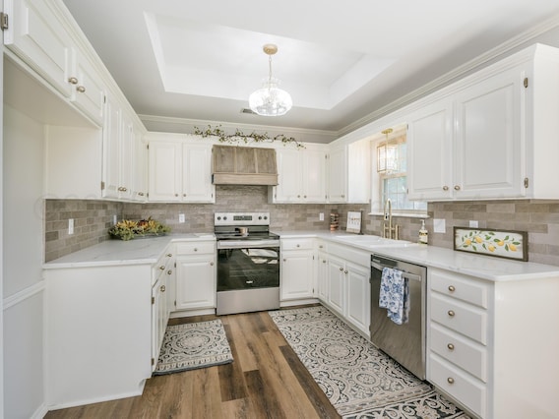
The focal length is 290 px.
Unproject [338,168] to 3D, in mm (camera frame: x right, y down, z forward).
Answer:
(821, -572, 4024)

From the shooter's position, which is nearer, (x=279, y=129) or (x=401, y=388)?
(x=401, y=388)

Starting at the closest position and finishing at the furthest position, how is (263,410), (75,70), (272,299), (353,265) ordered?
(75,70) < (263,410) < (353,265) < (272,299)

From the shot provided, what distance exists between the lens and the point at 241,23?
2.03 metres

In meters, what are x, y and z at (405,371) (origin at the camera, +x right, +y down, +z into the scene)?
(1.02, 1.30, 2.31)

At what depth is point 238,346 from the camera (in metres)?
2.71

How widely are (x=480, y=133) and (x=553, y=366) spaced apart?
154 centimetres

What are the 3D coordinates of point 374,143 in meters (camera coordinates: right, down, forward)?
(1.24, -0.86, 3.73)

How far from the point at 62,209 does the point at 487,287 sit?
291 centimetres

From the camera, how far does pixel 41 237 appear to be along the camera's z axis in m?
1.86

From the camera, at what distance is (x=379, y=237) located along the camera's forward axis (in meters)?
3.50

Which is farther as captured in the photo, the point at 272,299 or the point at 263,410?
the point at 272,299

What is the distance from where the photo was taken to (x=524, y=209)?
202 cm

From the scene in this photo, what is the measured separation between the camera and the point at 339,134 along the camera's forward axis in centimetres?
474

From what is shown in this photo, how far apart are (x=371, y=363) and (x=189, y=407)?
1459 mm

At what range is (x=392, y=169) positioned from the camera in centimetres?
325

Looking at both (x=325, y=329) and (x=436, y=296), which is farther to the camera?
(x=325, y=329)

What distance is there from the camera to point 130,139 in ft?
9.28

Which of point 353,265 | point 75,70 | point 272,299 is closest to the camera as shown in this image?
point 75,70

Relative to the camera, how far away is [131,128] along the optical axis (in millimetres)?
2875

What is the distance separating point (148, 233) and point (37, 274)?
1.70 meters

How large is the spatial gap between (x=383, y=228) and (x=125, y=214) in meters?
3.30

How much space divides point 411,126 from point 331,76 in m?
1.21
